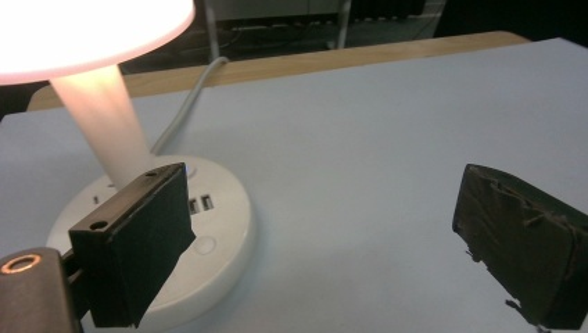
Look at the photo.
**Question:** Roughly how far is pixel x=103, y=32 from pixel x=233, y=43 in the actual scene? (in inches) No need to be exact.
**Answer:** 66in

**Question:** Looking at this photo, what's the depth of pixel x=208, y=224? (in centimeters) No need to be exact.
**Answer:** 18cm

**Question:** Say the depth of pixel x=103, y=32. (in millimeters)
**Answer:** 102mm

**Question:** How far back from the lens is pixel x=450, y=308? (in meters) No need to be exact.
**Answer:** 0.18m

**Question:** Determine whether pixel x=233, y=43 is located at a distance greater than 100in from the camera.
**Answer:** no

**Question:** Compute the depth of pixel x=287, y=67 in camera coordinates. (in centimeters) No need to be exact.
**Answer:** 42cm

